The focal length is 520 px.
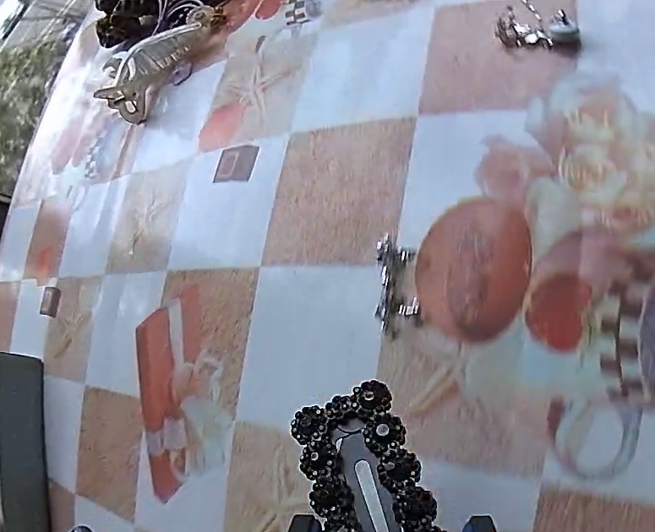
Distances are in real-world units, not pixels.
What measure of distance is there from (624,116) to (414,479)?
0.146 meters

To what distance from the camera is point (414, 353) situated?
0.584 ft

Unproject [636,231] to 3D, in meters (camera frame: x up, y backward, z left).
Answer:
(0.016, -0.149, -0.099)

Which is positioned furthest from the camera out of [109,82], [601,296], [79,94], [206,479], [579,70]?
[79,94]

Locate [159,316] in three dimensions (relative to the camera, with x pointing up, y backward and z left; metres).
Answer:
(-0.023, -0.259, 0.087)

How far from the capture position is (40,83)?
4177 mm

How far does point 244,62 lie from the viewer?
0.284 m

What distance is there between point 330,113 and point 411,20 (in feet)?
0.199

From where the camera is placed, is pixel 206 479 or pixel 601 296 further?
pixel 206 479

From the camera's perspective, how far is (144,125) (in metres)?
0.325

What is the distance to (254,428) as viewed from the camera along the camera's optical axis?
0.207 meters

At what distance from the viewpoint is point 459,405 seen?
16.4 centimetres

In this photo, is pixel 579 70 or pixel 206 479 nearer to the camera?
pixel 579 70

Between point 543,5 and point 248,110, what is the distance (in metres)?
0.153

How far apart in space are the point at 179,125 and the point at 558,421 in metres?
0.261

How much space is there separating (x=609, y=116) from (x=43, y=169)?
0.415 meters

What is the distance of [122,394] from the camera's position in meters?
0.261

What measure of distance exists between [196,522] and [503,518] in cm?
14.1

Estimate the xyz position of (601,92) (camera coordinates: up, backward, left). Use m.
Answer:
(0.071, -0.169, -0.097)

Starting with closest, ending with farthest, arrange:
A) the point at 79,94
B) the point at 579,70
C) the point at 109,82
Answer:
the point at 579,70 < the point at 109,82 < the point at 79,94

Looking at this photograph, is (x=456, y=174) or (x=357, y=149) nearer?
(x=456, y=174)

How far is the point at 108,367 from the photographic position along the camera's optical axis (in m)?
0.275

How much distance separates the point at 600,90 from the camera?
170 millimetres
